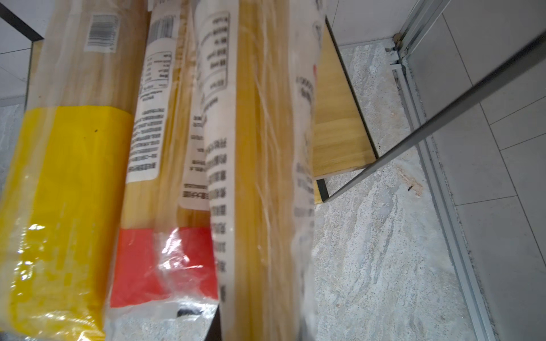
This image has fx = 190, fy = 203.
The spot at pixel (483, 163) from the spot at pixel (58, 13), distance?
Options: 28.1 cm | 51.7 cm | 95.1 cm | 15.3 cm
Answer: 51.7 cm
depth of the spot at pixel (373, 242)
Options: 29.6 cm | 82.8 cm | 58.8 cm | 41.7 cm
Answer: 29.6 cm
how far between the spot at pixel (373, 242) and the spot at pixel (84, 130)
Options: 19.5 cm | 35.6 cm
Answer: 35.6 cm
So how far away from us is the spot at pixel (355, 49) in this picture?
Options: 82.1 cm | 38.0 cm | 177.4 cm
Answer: 38.0 cm
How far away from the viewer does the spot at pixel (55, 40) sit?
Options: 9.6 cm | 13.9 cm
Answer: 13.9 cm
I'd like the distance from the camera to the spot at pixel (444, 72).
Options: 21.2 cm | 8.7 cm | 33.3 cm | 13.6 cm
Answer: 33.3 cm
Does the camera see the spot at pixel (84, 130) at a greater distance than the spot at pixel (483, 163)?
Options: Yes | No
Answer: No
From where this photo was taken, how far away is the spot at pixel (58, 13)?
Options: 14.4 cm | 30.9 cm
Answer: 14.4 cm
